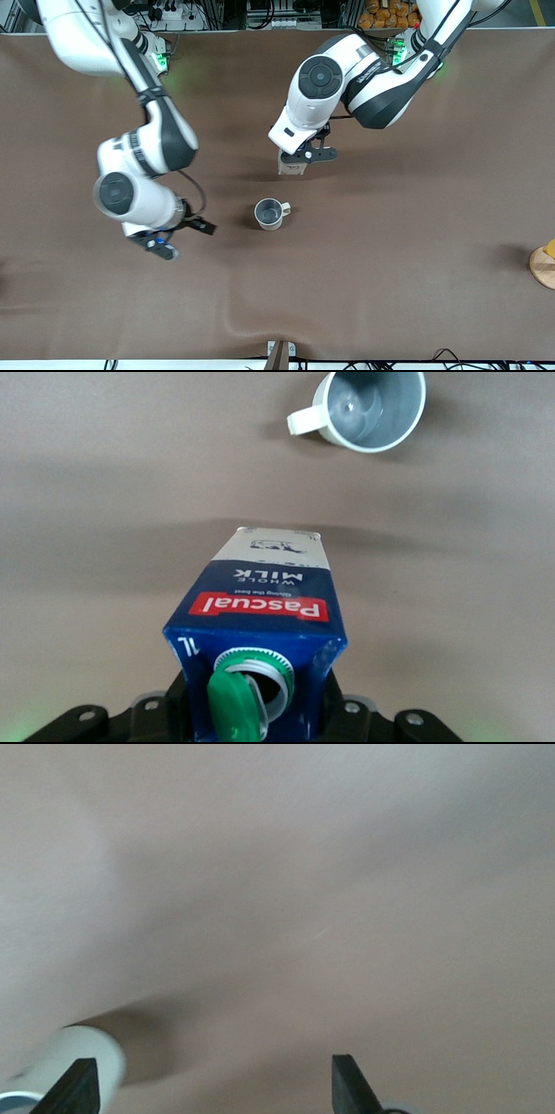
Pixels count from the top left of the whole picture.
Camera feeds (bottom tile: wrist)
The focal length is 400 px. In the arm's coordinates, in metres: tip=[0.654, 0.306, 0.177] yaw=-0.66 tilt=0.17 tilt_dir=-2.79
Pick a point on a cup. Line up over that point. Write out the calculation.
Cup: pixel (82, 1043)
Spot straight below the gripper: (248, 932)
Offset right in the picture ≈ -0.140 m
Offset up in the picture ≈ -0.090 m
Picture right, in the arm's axes = (cos(yaw), sin(yaw)) = (cos(-0.66), sin(-0.66)) = (0.790, -0.613)
Picture up, in the arm's axes = (-sin(yaw), cos(yaw)) = (0.613, 0.790)
Move = offset right * picture right + offset up * picture up = -0.140 * (0.790, -0.613) + (-0.090) * (0.613, 0.790) = (-0.166, 0.015) m
Target = tip + move = (0.654, 0.306) + (-0.166, 0.015) = (0.488, 0.321) m
Distance to move = sqrt((-0.166)^2 + 0.015^2) = 0.167 m
Already lined up (within 0.02 m)? 0.167 >= 0.02, so no
